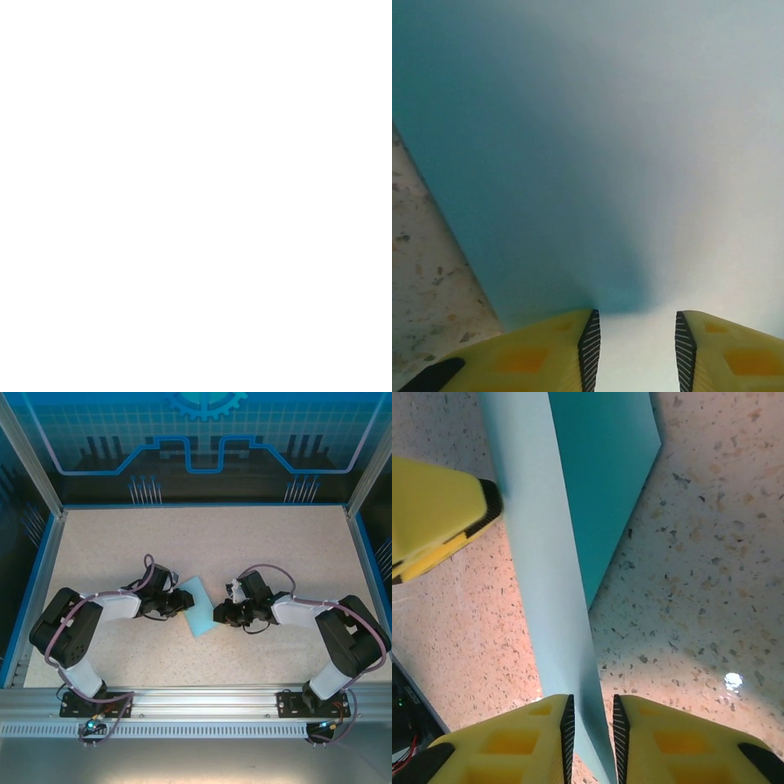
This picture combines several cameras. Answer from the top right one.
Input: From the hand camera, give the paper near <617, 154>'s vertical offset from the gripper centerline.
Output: up 0.04m
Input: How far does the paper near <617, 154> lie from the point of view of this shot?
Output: around 0.10m
